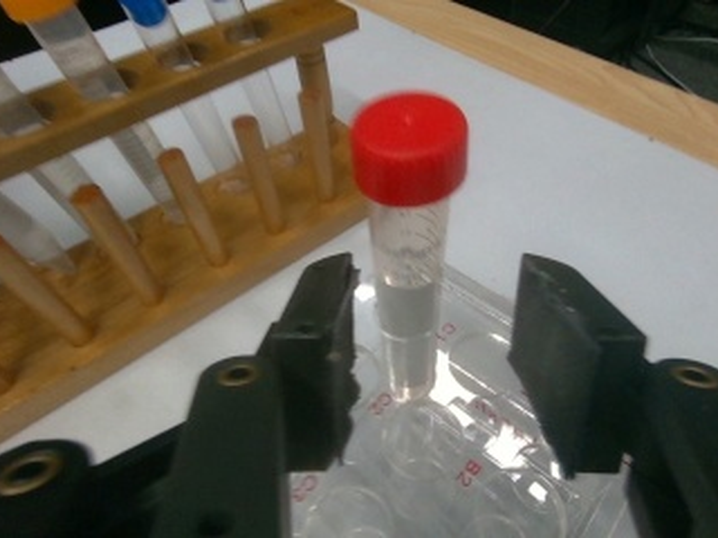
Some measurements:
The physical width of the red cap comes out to 1.9 centimeters.
